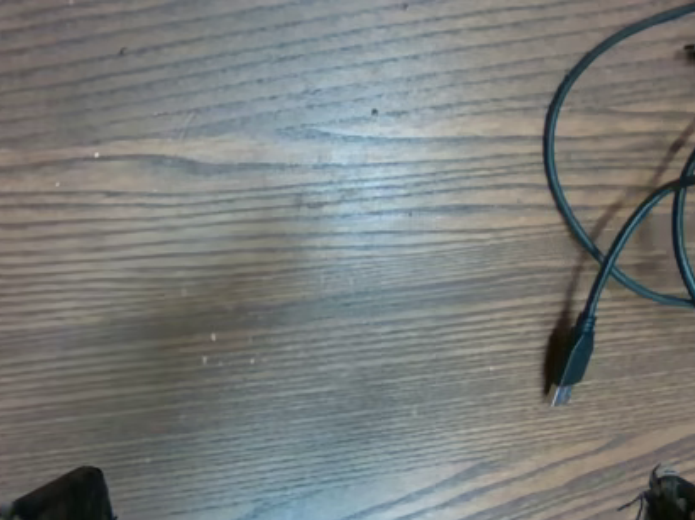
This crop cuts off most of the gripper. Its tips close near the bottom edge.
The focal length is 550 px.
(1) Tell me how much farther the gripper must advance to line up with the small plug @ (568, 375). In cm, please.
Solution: ~14.8 cm
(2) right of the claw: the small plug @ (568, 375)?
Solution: yes
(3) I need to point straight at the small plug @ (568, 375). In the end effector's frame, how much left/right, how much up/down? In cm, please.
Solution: right 8.8 cm and down 7.2 cm
